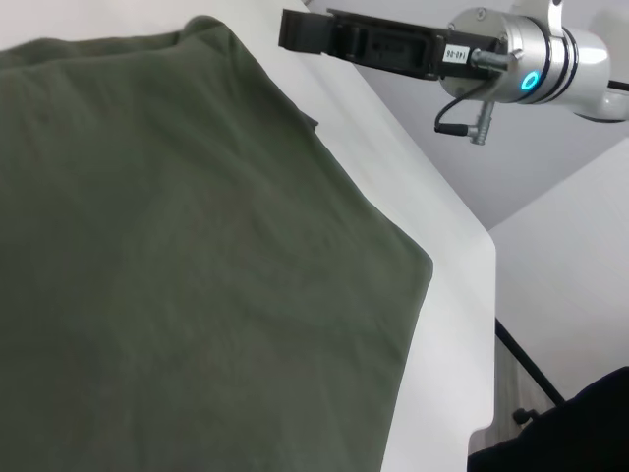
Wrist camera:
How far into the scene is the point at (90,398), counting from the camera?
a: 17.8 centimetres
b: 35.6 centimetres
Answer: a
what depth is the point at (53,238) at
a: 19.5 centimetres
b: 36.4 centimetres
c: 10.5 centimetres
Answer: a
How far from the camera would you say the point at (406,153) is?
a: 212.2 centimetres
b: 68.5 centimetres
c: 120.6 centimetres
d: 38.9 centimetres
Answer: b
So how much further back is the point at (603,342) than the point at (183,277), then?
a: 942.4 centimetres
b: 138.5 centimetres
c: 262.5 centimetres
d: 497.4 centimetres
Answer: c
